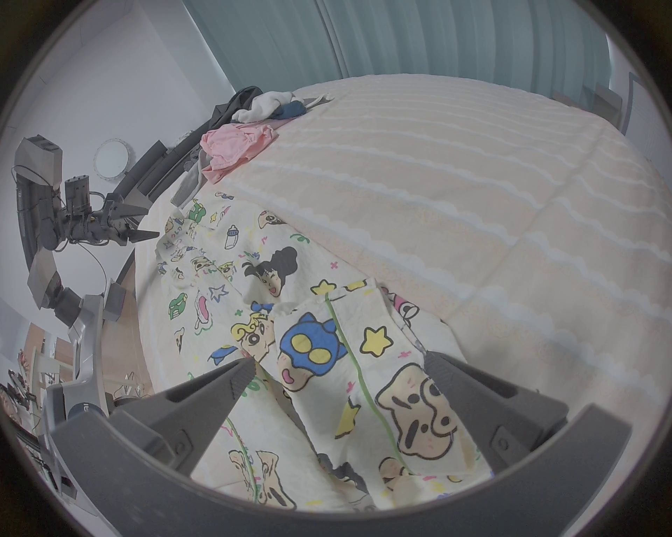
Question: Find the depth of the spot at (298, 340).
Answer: Its depth is about 11.7 cm.

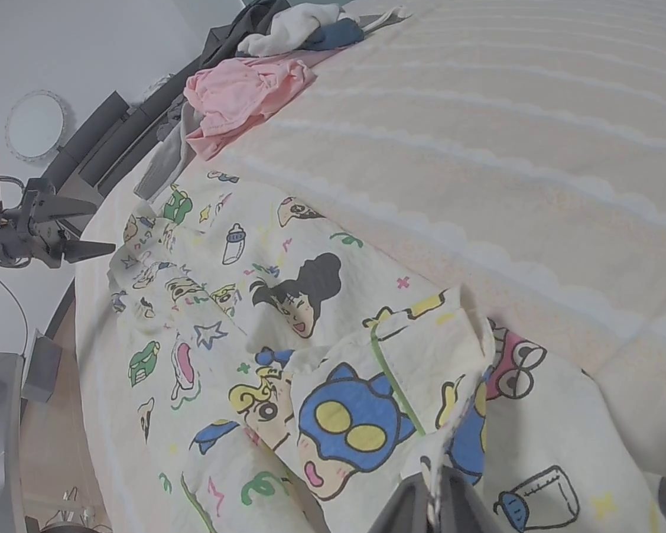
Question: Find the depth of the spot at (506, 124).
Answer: Its depth is about 21.3 cm.

